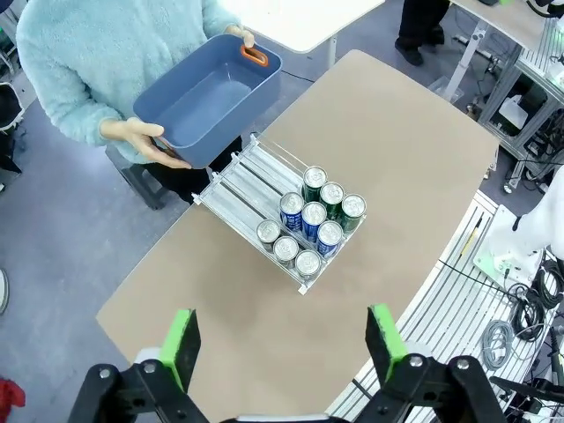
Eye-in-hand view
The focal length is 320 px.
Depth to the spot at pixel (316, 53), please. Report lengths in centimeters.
Maybe 217.9 centimeters.
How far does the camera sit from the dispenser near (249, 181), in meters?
0.834 meters.
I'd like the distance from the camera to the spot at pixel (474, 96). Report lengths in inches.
78.6 inches from the camera.
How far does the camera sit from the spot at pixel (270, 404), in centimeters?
It's about 64.7 centimeters away.
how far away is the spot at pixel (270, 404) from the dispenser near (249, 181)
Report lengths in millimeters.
Close to 566 millimeters.
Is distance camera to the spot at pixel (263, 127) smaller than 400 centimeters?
Yes
